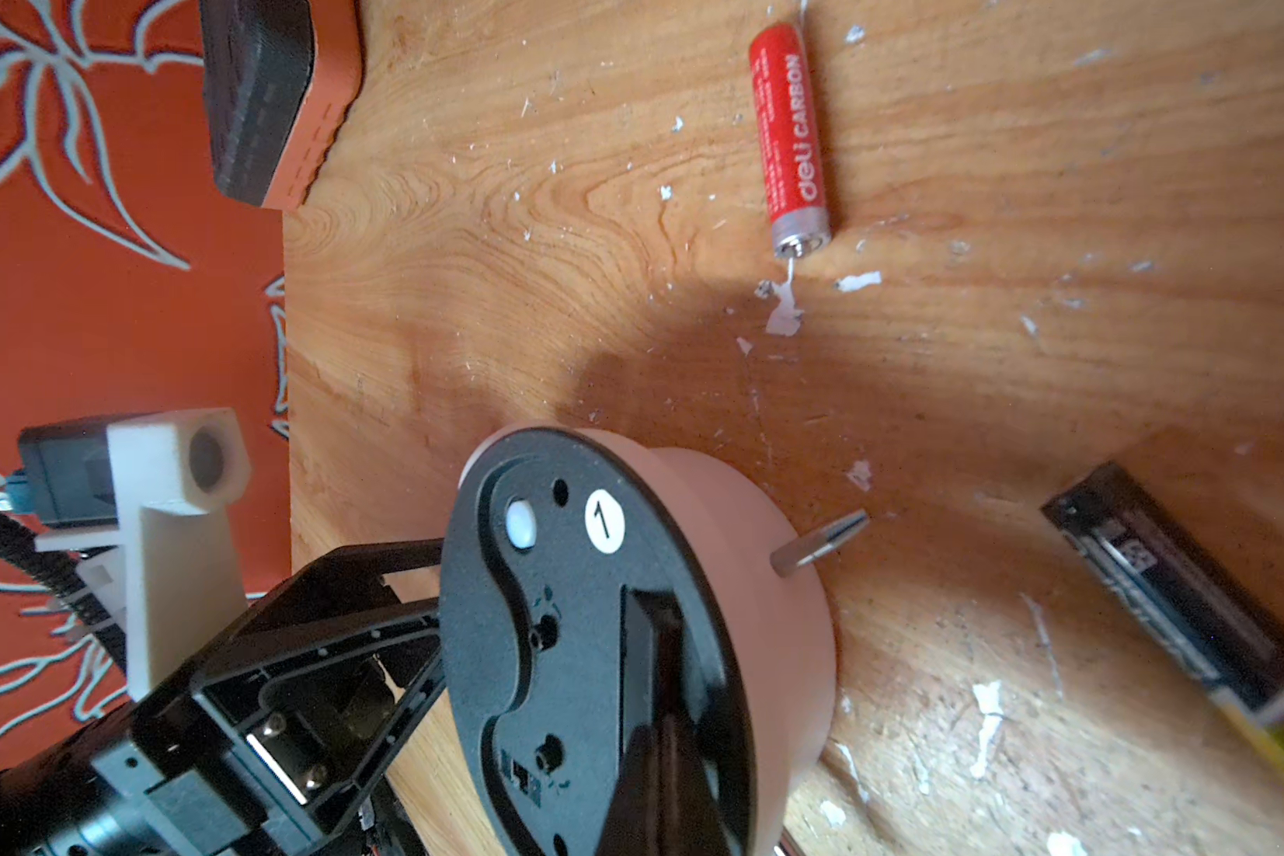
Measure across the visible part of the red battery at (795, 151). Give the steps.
Physical span ≈ 1.4 cm
Edges: (761, 156), (820, 149)
Span in the image = √((820 − 761)² + (156 − 149)²) = 59 px
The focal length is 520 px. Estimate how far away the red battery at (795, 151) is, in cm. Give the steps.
Distance from the camera = focal length × physical span / span in the image = 520 × 1.4 / 59 = 12.3 cm
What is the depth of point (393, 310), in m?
0.324
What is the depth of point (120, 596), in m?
0.179
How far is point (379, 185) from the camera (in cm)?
32.7
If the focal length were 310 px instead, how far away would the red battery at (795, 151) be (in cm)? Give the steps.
Distance from the camera = focal length × physical span / span in the image = 310 × 1.4 / 59 = 7.4 cm
